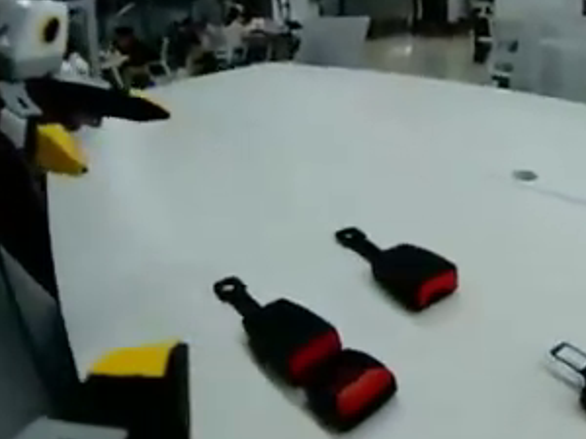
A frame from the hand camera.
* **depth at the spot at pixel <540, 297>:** 31.3 cm
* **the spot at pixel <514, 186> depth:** 50.7 cm
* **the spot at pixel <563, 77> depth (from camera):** 114.6 cm
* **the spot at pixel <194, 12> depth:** 585.0 cm
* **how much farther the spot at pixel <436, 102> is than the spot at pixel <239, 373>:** 66.0 cm
